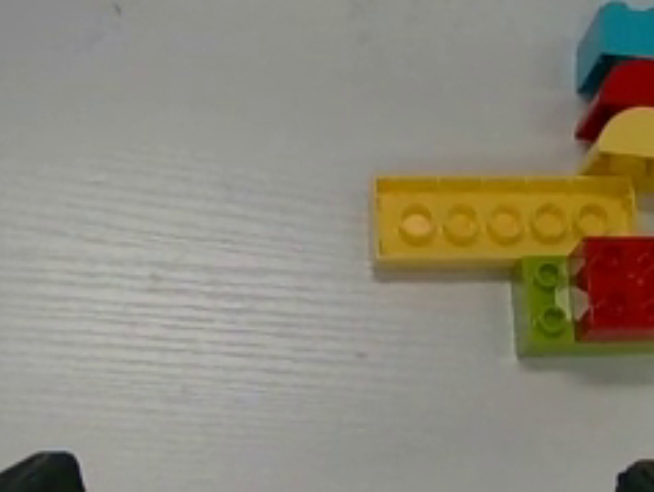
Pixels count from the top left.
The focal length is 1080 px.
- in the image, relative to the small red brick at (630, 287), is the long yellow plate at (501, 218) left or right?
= left
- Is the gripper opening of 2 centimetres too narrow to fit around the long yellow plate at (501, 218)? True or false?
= true
